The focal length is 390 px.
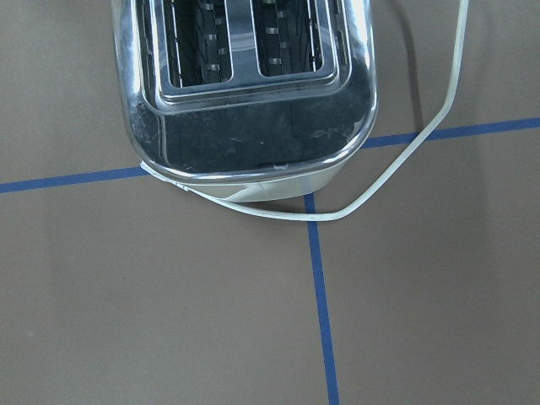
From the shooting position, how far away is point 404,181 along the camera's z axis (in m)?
0.400

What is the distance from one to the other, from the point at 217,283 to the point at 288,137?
227 mm

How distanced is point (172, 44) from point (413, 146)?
0.258m

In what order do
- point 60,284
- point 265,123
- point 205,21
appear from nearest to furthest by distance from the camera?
point 265,123 → point 205,21 → point 60,284

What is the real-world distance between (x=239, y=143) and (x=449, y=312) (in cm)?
29.2

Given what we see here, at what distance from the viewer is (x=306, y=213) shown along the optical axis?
40.4 centimetres

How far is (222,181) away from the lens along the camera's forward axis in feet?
0.760

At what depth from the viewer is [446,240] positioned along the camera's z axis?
39.4cm

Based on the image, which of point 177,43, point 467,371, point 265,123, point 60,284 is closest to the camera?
point 265,123

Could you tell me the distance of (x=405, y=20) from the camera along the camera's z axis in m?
0.412

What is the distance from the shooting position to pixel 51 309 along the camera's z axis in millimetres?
414

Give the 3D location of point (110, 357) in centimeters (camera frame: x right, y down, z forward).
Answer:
(-16.5, 15.9, 40.7)

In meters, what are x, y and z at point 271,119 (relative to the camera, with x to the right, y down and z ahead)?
(0.001, -0.049, 0.225)

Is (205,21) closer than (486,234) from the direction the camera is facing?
Yes

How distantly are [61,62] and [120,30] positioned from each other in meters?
0.247

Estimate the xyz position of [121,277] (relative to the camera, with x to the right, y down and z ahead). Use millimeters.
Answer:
(-157, 77, 412)

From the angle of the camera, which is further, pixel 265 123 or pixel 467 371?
pixel 467 371

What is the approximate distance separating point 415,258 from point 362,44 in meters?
0.241

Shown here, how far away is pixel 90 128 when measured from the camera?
42.5cm

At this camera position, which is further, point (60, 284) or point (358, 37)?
point (60, 284)

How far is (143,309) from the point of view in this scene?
1.339 ft

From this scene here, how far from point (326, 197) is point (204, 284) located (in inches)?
6.11

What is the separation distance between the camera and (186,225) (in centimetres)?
41.1
